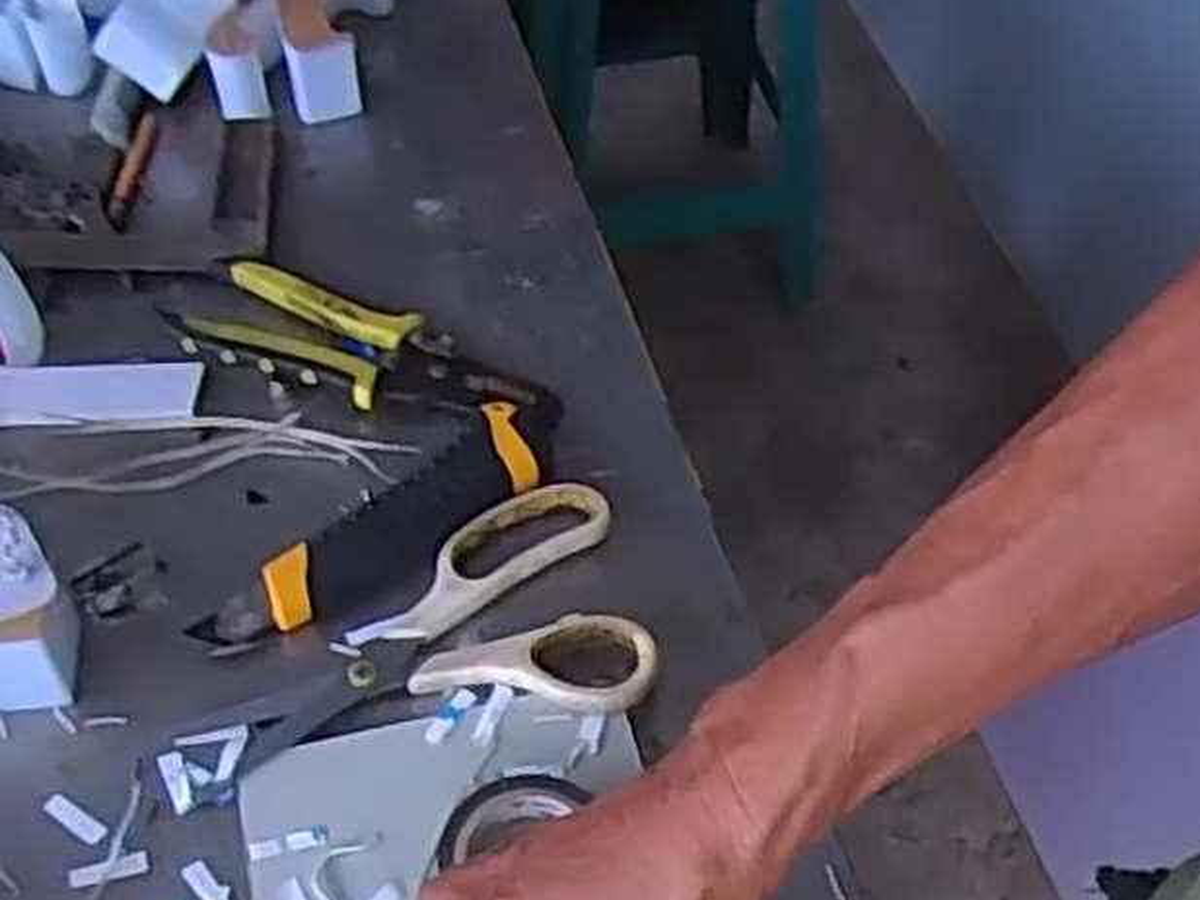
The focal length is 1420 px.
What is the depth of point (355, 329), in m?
0.611
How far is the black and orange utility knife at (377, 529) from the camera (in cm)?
56.7
